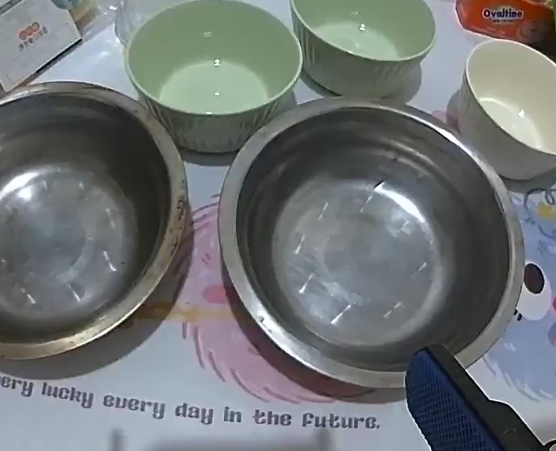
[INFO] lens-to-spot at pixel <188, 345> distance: 290mm
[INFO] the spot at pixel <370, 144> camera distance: 338mm
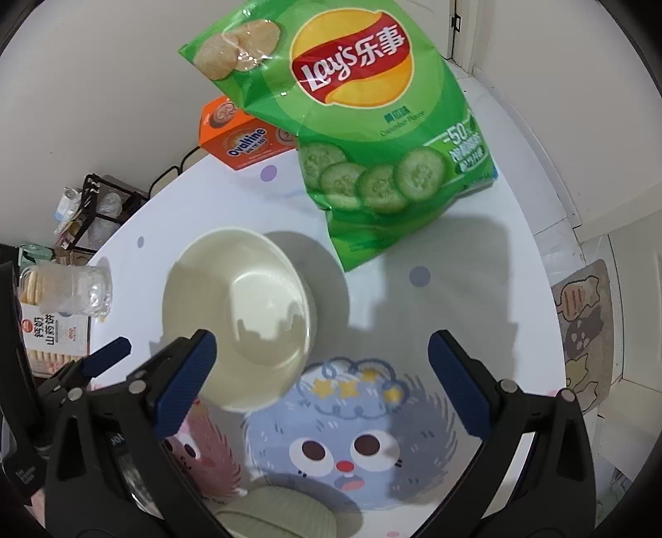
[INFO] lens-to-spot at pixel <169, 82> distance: 549mm
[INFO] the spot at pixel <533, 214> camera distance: 728mm
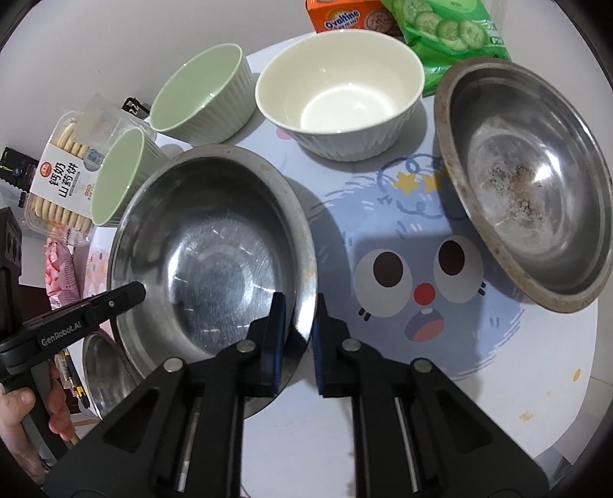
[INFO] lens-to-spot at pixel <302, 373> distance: 153mm
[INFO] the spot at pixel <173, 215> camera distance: 183mm
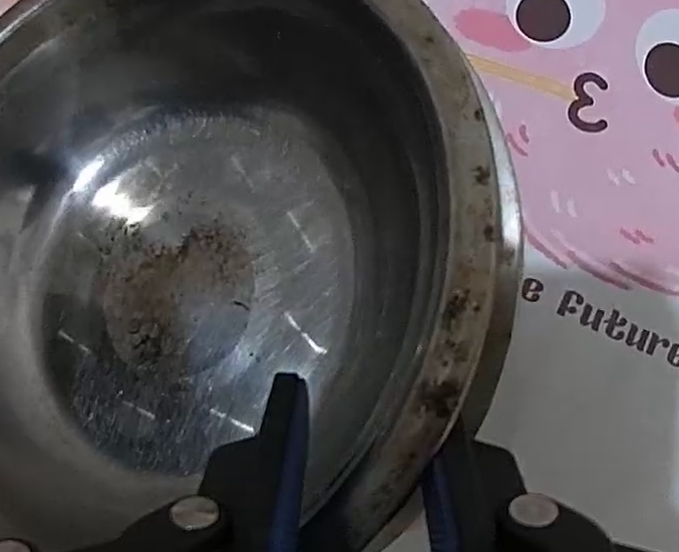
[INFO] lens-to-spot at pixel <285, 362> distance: 164mm
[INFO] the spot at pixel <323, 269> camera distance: 166mm
